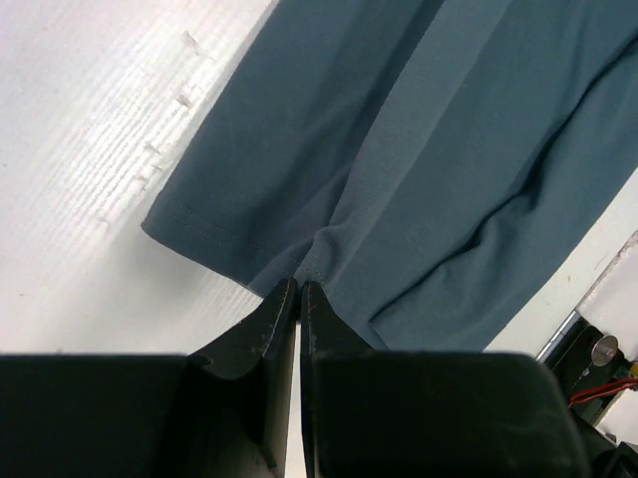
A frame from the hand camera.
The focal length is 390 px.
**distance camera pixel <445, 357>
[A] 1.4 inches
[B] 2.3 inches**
A

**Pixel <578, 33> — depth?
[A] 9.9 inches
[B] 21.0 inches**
A

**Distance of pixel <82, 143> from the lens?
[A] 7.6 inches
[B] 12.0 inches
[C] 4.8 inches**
A

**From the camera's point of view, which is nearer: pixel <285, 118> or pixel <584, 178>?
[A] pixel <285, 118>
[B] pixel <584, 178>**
A

